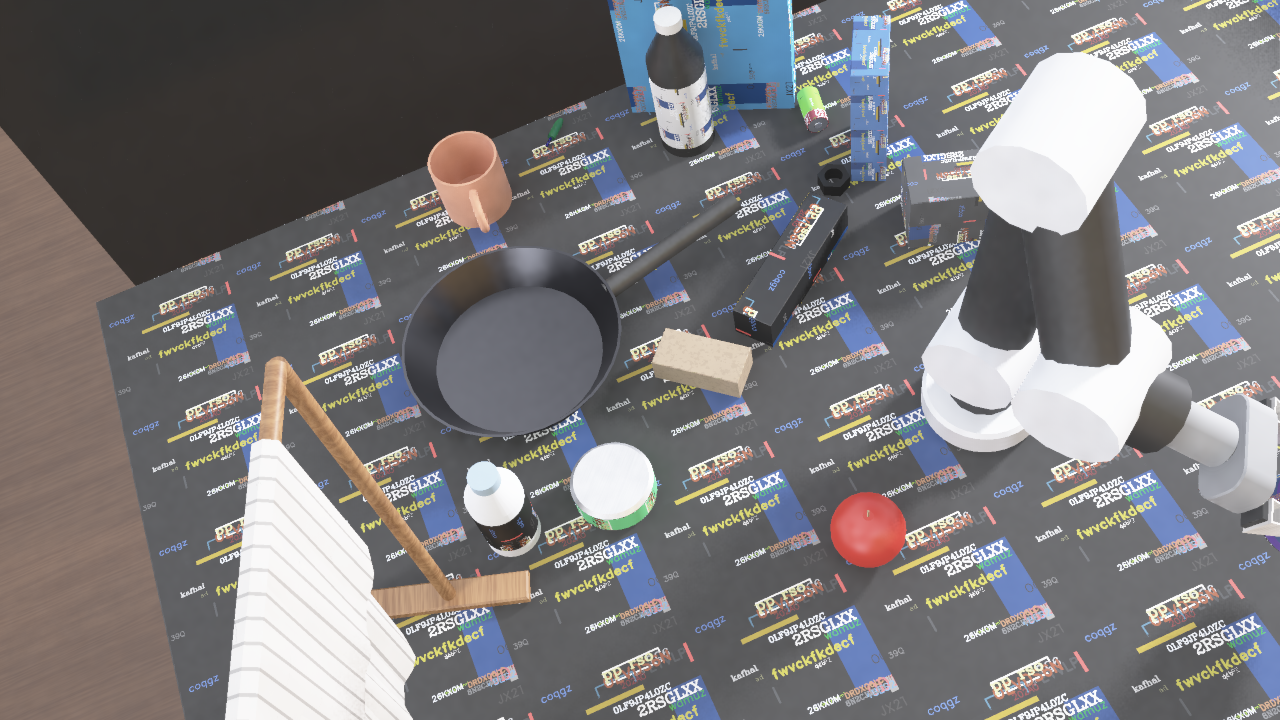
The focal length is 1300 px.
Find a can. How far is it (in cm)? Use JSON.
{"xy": [613, 486], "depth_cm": 129.4}
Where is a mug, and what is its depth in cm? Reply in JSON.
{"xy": [466, 166], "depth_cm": 155.4}
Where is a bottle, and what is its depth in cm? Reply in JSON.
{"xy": [501, 509], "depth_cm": 123.0}
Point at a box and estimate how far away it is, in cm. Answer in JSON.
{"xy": [790, 269], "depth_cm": 138.5}
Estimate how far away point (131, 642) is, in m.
2.175
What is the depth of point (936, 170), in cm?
137.8
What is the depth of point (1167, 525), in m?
1.228
